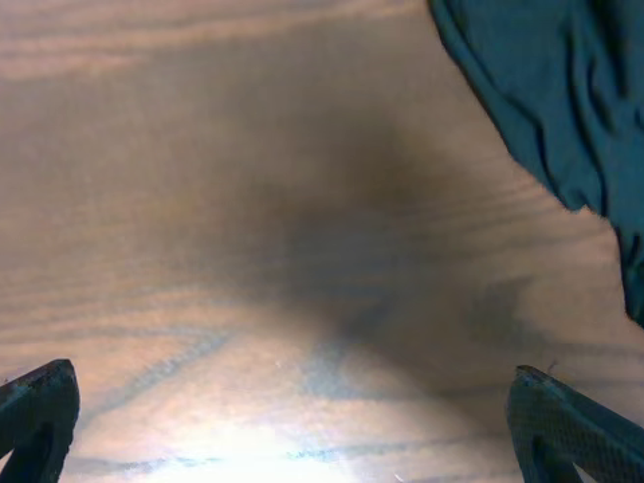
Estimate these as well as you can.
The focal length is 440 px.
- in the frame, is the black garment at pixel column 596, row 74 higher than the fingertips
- Yes.
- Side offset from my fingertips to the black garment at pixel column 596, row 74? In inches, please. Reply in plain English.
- Looks like 6.2 inches to the right.
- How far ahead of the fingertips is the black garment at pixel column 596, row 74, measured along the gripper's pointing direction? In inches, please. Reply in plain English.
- Around 6.7 inches forward.
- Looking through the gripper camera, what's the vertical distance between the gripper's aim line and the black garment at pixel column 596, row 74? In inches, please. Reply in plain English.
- Jog 2.2 inches up.
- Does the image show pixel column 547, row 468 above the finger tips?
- No.
